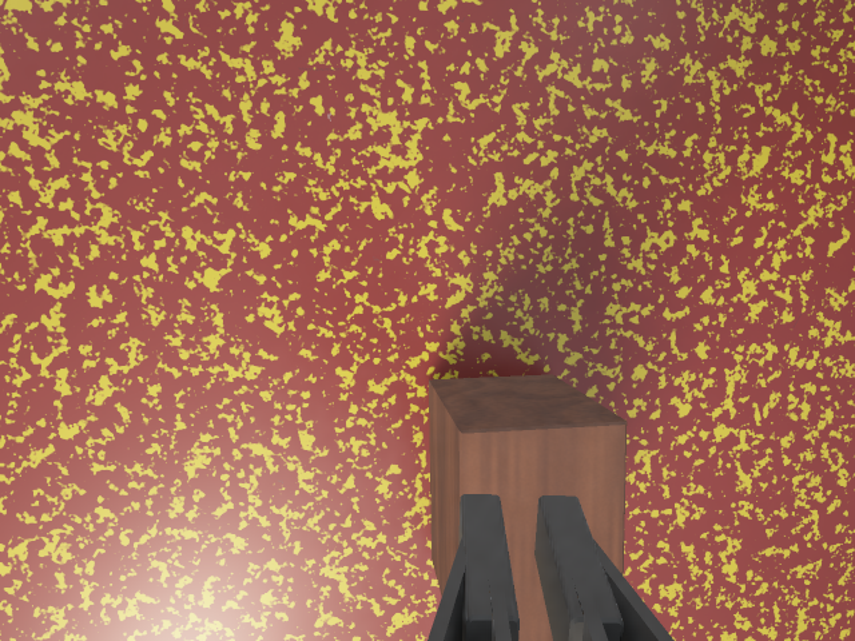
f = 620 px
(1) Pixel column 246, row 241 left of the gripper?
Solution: yes
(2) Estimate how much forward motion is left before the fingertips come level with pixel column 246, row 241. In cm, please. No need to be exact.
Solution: 8 centimeters
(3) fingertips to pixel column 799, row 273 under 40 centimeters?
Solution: yes
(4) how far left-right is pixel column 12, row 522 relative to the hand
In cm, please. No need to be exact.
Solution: left by 15 centimeters
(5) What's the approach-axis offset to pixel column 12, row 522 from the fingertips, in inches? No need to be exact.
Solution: 2 inches
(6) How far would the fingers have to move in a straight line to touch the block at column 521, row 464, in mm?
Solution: 26 millimeters
